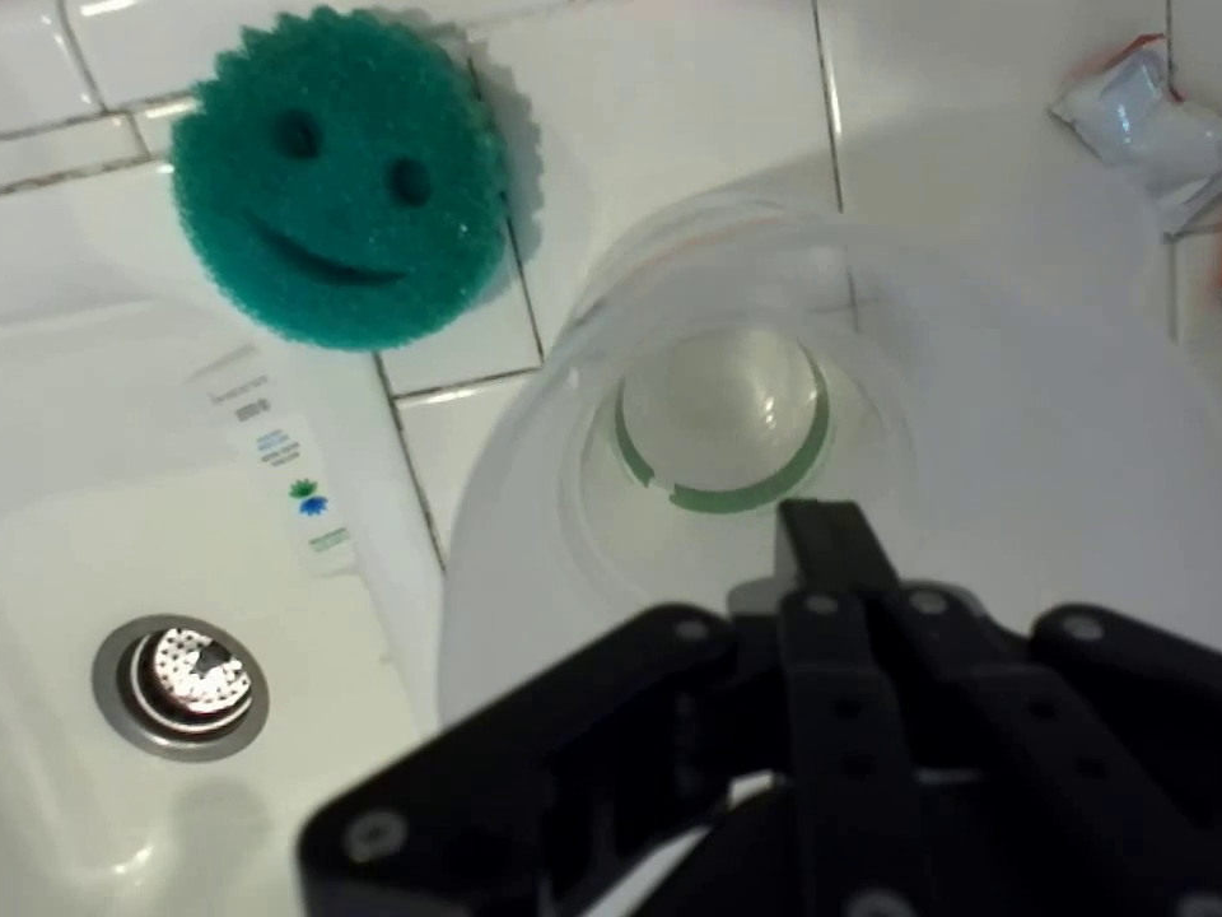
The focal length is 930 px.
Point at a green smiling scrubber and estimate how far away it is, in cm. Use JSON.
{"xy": [340, 163], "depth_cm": 27.1}
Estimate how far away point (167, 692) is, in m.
0.616
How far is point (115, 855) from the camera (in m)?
0.638
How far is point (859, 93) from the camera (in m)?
0.303
